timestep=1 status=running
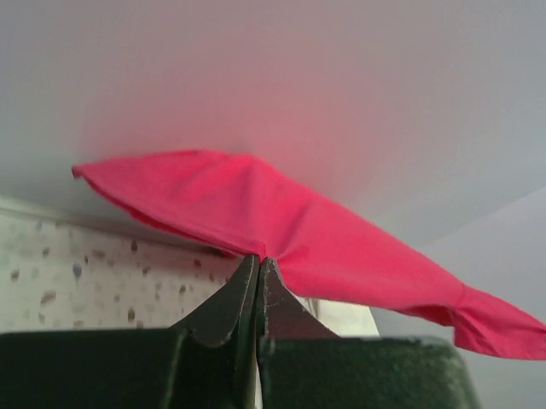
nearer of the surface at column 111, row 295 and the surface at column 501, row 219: surface at column 111, row 295
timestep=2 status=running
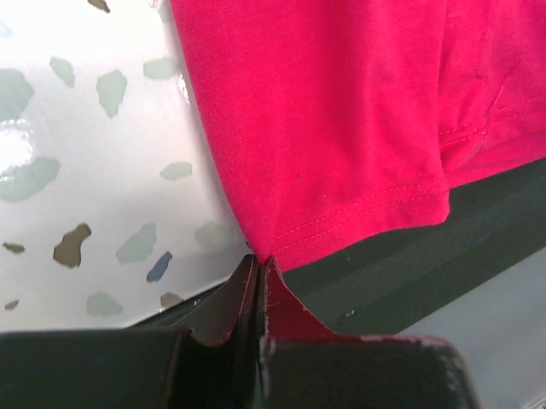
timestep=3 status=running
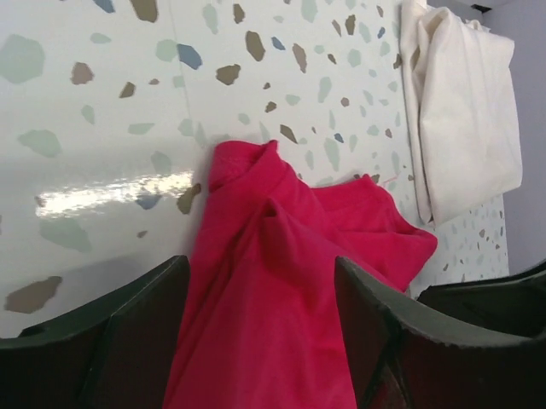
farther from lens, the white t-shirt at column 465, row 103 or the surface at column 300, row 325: white t-shirt at column 465, row 103
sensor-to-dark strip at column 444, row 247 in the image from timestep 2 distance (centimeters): 21.5
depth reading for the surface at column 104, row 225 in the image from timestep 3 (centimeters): 15.7
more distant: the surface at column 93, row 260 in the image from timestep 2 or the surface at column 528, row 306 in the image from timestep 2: surface at column 528, row 306 in the image from timestep 2
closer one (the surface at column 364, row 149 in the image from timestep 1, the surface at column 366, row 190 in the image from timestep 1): surface at column 364, row 149 in the image from timestep 1
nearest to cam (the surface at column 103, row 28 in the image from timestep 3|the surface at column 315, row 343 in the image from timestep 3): surface at column 103, row 28 in the image from timestep 3
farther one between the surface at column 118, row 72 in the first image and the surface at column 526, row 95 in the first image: surface at column 526, row 95 in the first image
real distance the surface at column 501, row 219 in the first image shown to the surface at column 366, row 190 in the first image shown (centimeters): 45.7
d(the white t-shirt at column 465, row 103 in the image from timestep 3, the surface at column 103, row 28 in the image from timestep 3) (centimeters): 35.8
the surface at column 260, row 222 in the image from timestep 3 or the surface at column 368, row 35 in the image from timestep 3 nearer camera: surface at column 260, row 222 in the image from timestep 3
